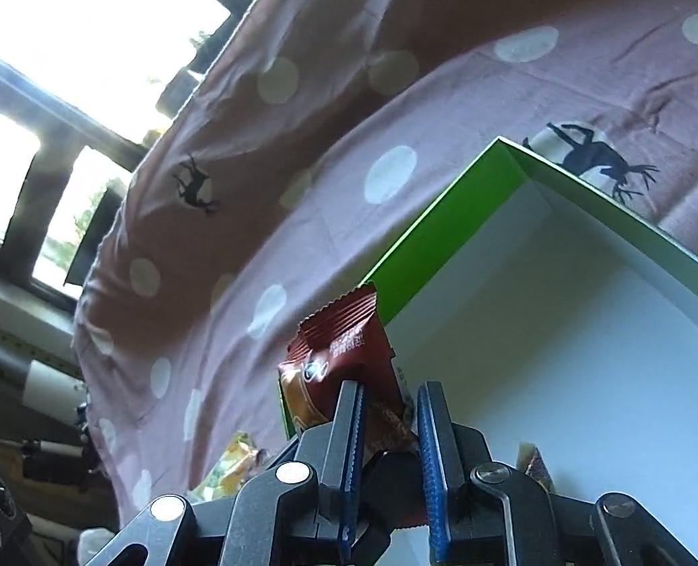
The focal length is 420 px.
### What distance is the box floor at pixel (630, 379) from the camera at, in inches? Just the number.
6.2

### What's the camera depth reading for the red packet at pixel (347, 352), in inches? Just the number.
4.7

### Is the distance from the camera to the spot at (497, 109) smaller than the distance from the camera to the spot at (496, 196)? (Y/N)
N

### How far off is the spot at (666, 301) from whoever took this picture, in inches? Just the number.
6.2

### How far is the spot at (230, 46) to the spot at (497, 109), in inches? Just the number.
17.3

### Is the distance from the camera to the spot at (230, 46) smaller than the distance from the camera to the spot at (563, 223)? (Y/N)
N

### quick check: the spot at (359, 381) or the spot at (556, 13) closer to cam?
spot at (359, 381)

